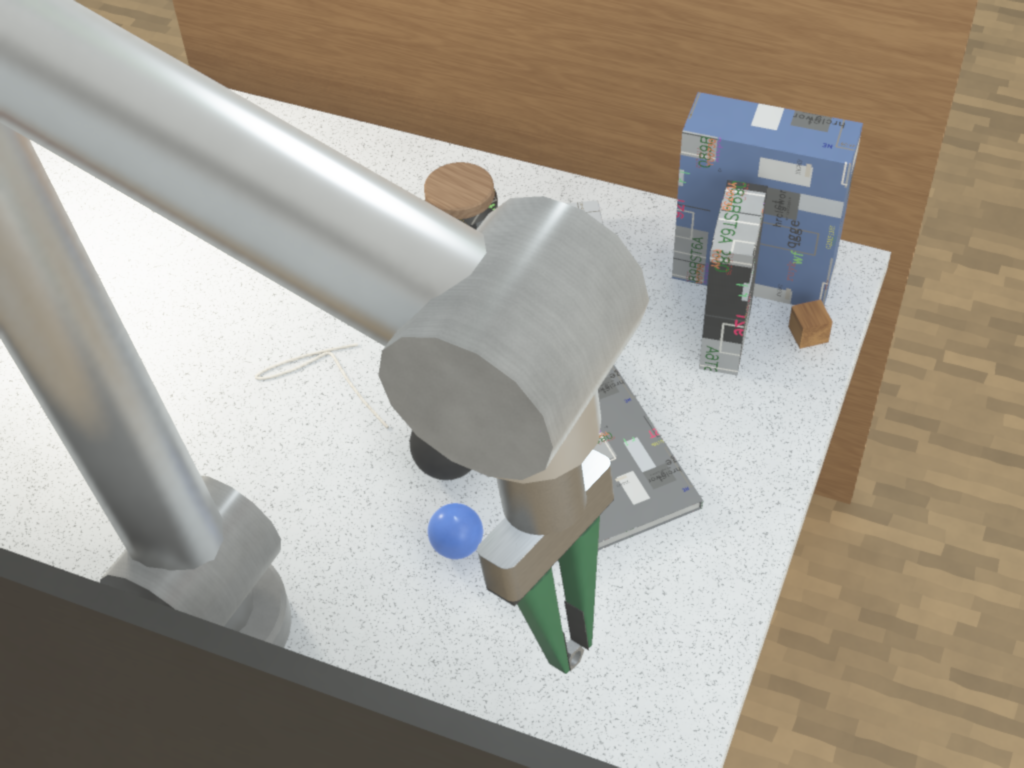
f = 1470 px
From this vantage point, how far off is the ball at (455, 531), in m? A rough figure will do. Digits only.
1.2
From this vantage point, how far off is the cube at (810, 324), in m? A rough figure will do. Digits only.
1.4
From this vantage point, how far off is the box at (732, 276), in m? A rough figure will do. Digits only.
1.3
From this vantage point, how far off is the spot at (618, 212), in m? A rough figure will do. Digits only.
1.5
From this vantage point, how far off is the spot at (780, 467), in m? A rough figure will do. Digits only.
1.3
